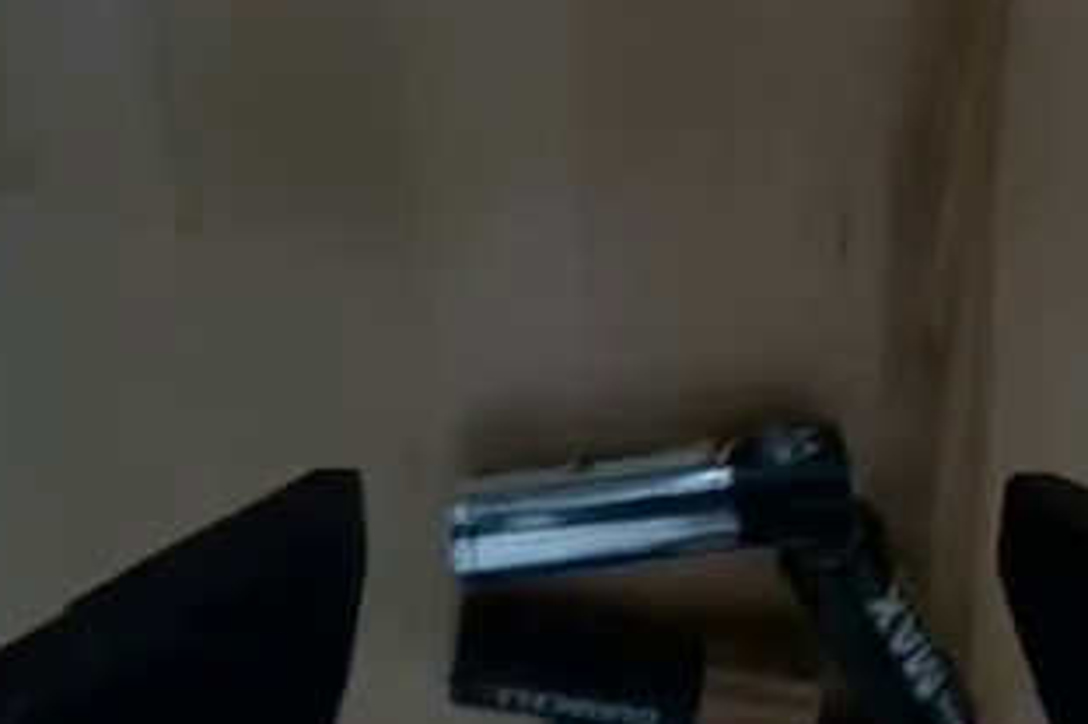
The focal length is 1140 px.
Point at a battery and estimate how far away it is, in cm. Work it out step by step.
Pixel: (585, 515)
Endpoints: (448, 542), (847, 471)
Span in pixels = √((847 - 448)² + (542 - 471)²) = 405 px
Physical span ≈ 4.7 cm
Distance from the camera = focal length × physical span / span in pixels = 1140 × 4.7 / 405 = 13.2 cm
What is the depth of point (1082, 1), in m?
0.118
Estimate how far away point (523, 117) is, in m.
0.123
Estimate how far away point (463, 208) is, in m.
0.128
